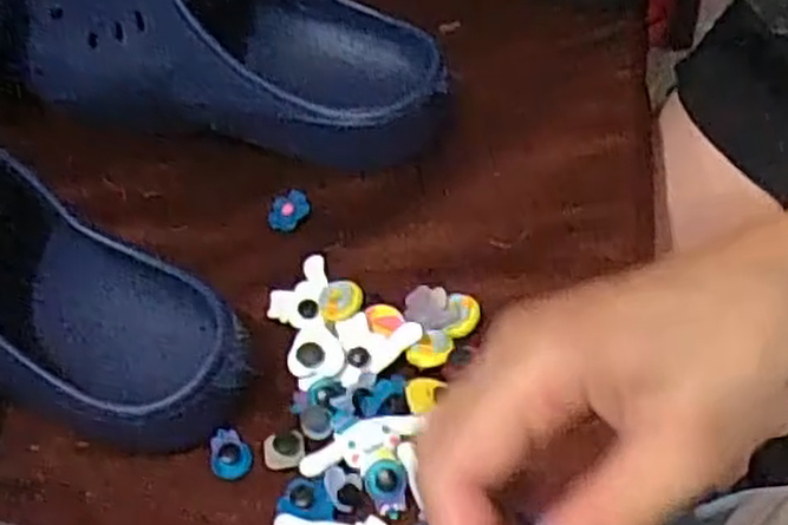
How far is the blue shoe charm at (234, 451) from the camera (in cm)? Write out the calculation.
Endpoints: (231, 428), (231, 481)
Actual size ≈ 2.5 cm
Size in pixels = 481 - 428 = 53 px
Focal length ≈ 910 px
Distance from the camera = focal length · actual size / size in pixels = 910 · 2.5 / 53 = 42.9 cm
